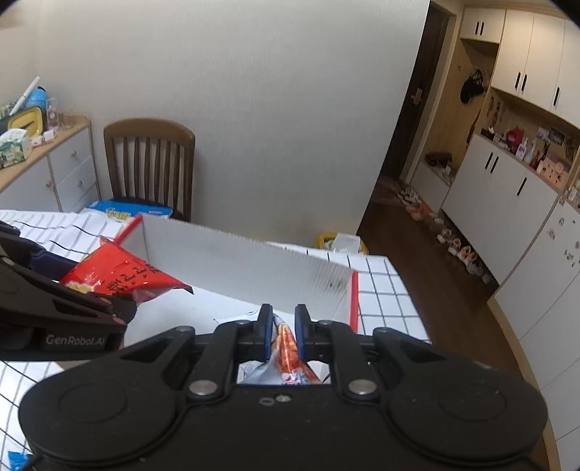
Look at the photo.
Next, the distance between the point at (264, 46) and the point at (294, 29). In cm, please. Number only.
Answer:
12.3
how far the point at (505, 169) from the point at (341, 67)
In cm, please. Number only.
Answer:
149.4
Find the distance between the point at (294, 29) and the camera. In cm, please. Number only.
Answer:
70.7
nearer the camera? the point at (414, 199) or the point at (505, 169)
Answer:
point at (505, 169)
